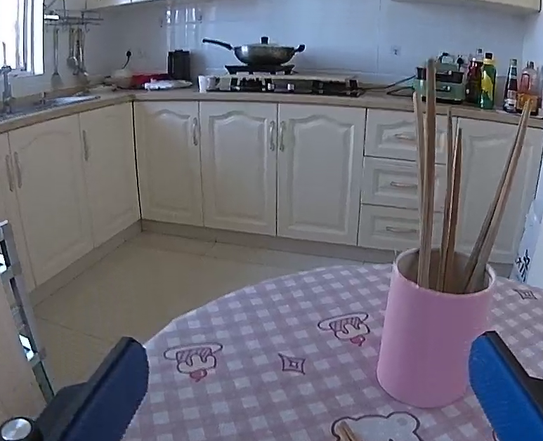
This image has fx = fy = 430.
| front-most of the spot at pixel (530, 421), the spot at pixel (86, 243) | the spot at pixel (530, 421) |
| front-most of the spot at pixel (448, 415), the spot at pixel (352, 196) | the spot at pixel (448, 415) |
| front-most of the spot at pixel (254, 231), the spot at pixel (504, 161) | the spot at pixel (504, 161) |
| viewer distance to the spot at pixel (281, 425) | 0.30 meters |
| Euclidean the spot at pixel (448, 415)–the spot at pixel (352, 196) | 1.72 meters |
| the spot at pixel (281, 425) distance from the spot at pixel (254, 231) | 1.91 meters |
